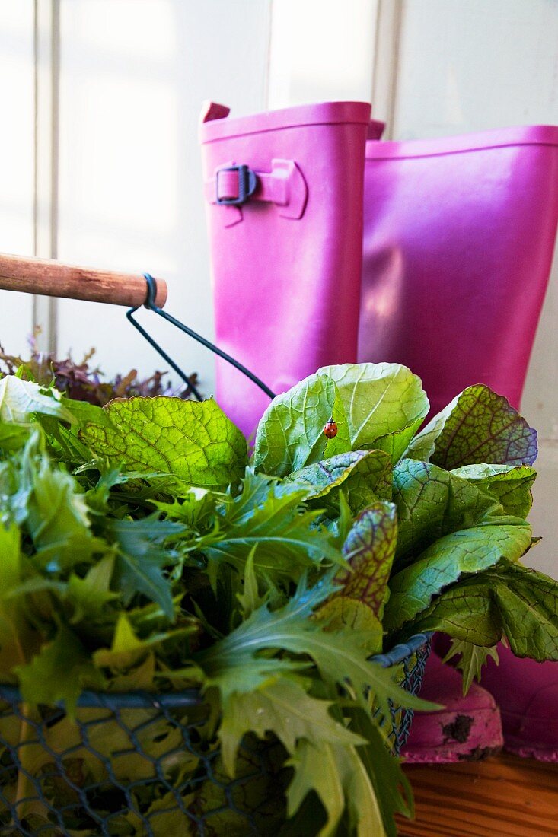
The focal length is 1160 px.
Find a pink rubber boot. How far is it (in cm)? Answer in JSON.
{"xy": [283, 243], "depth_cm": 80.0}
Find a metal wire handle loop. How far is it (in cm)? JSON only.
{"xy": [189, 333], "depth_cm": 70.5}
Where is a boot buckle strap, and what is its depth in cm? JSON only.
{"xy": [260, 186], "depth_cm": 79.7}
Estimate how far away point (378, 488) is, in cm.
55.3
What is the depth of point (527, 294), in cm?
77.1
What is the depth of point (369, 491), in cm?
55.0
